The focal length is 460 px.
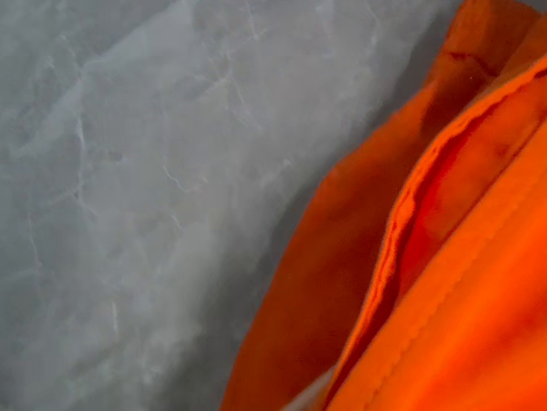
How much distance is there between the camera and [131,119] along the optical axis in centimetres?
24.9

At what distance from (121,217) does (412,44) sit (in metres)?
0.165

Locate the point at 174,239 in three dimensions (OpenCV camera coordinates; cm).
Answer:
(-4.5, 1.6, 21.4)

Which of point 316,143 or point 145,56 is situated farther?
point 145,56

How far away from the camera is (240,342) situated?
0.187 metres

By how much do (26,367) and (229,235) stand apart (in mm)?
102

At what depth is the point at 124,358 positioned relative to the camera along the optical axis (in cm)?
19.5

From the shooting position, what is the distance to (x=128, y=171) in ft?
0.773

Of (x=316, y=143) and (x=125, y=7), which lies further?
(x=125, y=7)

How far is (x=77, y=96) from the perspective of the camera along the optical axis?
0.263m

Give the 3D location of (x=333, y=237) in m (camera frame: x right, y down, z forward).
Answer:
(0.023, 0.012, 0.175)

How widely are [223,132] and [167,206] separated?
44 mm

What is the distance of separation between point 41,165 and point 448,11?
0.731 feet

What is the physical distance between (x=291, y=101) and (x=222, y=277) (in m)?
0.090

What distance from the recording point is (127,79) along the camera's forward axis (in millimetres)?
262

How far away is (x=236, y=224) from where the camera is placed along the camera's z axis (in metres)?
0.211

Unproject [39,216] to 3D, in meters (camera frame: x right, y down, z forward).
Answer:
(-0.113, 0.006, 0.235)

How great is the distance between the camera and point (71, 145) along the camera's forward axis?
24.9cm

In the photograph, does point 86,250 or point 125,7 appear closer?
point 86,250

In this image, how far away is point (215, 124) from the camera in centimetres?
23.7

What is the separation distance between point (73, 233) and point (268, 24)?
0.469ft
